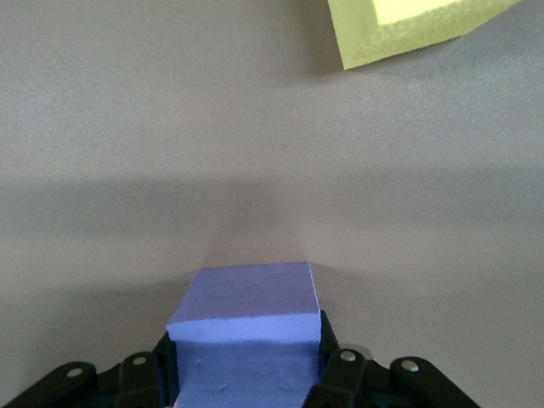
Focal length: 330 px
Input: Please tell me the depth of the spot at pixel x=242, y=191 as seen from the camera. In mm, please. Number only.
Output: 172
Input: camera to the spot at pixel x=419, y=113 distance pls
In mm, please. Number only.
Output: 163
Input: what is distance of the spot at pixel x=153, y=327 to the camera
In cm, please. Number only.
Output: 18.6
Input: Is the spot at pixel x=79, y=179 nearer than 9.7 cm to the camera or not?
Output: No.
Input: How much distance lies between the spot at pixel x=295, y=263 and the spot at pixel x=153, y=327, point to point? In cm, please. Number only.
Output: 8.9
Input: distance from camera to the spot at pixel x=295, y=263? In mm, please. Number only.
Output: 174
